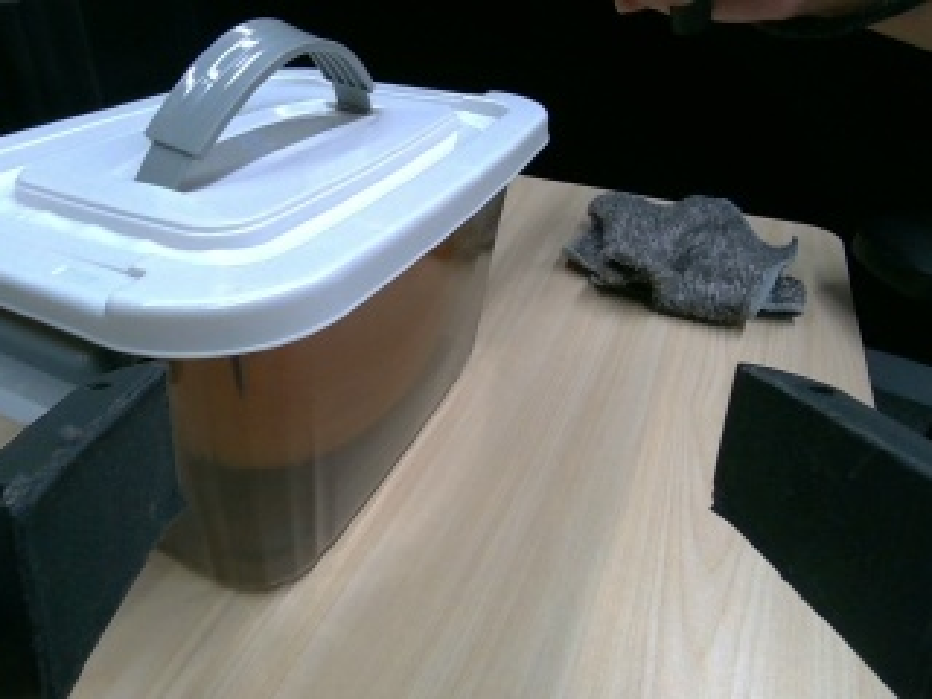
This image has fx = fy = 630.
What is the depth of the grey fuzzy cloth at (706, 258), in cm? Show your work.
Real size ≈ 13.6 cm
Edge pixels: (587, 233), (794, 277)
Apparent size = √((794 − 587)² + (277 − 233)²) = 212 px
Distance = focal length × real size / apparent size = 630 × 13.6 / 212 = 40.4 cm
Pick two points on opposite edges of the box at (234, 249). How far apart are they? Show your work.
Real size ≈ 20.6 cm
Edge pixels: (46, 125), (447, 390)
Apparent size = √((447 − 46)² + (390 − 125)²) = 481 px
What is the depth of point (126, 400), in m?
0.077
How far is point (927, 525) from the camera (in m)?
0.063
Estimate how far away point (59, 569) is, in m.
0.063
